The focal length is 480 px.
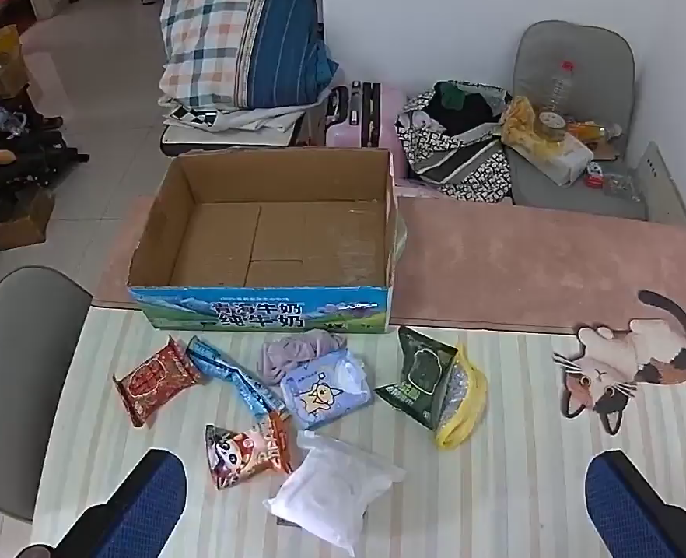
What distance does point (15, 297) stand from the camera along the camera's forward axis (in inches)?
23.30

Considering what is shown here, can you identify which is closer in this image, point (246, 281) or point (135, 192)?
point (246, 281)

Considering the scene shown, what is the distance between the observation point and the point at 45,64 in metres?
2.825

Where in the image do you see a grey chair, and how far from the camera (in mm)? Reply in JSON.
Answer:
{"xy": [8, 378], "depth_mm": 551}

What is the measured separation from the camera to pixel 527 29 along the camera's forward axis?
3.917ft

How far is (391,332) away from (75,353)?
1.560ft

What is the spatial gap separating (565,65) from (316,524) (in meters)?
1.330

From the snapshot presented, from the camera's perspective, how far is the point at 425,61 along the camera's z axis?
135.3 cm

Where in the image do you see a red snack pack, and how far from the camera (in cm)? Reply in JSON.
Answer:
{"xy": [154, 380], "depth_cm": 58.2}

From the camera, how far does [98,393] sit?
1.997 feet

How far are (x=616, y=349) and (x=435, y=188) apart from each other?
802 millimetres

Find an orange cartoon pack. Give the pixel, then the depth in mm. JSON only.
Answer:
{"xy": [250, 452], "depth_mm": 532}

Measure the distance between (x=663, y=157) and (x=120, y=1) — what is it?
165.26 inches

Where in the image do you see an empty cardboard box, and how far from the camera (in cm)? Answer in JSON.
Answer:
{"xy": [265, 238], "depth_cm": 74.5}

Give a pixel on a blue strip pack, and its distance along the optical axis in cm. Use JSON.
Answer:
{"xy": [232, 376], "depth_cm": 60.0}

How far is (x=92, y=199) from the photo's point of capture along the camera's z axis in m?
1.905

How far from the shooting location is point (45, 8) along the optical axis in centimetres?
337.5

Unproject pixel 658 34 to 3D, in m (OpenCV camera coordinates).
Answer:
(0.904, -0.752, 1.062)

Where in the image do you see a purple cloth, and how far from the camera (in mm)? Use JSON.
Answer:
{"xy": [295, 352], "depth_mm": 601}

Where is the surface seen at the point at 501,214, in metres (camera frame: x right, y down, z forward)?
(0.262, -0.110, 0.769)

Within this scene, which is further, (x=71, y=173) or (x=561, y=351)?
(x=71, y=173)

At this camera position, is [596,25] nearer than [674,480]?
No

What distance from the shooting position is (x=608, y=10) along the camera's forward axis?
3.529ft
